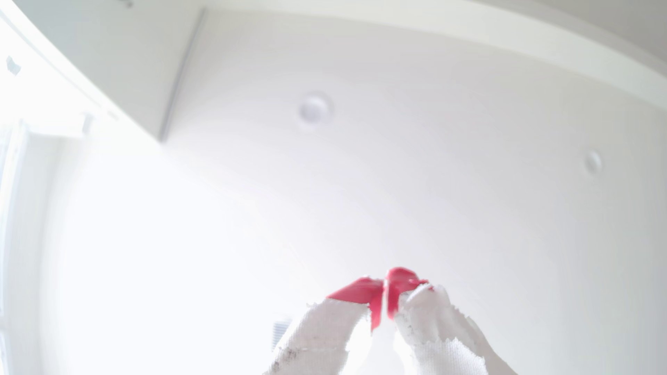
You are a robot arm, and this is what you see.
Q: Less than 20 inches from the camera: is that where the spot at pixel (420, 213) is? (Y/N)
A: N
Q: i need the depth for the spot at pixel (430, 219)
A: about 33.4 inches
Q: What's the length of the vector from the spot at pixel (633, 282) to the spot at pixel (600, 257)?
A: about 6.1 inches
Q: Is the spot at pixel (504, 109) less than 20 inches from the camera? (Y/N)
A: N
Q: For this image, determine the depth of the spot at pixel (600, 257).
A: about 33.8 inches
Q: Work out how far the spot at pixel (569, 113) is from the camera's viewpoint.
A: about 36.0 inches
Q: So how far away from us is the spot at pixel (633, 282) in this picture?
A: about 33.6 inches
